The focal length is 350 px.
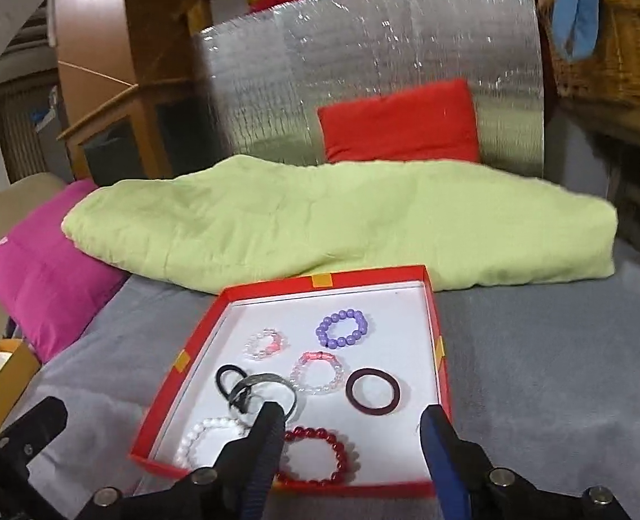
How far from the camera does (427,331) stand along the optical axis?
33.4cm

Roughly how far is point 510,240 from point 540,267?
1.99 inches

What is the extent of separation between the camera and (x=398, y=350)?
1.047 ft

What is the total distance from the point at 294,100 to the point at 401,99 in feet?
1.021

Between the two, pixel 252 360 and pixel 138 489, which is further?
pixel 252 360

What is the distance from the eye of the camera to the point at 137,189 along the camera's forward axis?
60.2 cm

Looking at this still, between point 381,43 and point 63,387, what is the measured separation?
40.31 inches

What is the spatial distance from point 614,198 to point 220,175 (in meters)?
1.085

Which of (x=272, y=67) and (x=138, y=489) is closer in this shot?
(x=138, y=489)

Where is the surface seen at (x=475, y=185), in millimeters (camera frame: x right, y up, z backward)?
(217, 114, -451)

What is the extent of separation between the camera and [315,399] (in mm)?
287

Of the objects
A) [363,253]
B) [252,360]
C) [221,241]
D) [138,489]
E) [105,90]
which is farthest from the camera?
[105,90]

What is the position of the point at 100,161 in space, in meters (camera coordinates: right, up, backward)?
(-0.745, 0.365, -0.975)

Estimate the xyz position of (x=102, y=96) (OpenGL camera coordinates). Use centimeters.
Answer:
(-68.4, 54.6, -84.6)

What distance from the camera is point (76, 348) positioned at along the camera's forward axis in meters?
0.450

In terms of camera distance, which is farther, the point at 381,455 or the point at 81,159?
the point at 81,159

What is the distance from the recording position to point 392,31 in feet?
2.553

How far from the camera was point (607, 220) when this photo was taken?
323 mm

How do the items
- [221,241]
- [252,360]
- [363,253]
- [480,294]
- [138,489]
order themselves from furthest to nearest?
[221,241]
[363,253]
[480,294]
[252,360]
[138,489]

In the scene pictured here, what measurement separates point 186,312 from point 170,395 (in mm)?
182

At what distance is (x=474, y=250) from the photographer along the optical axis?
38.8 centimetres

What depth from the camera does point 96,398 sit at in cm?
35.0

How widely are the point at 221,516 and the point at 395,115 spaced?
909 mm
